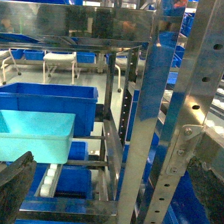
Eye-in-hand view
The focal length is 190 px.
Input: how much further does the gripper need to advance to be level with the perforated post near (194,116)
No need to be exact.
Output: about 21 centimeters
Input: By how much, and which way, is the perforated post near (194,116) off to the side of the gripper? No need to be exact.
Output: right 16 centimeters
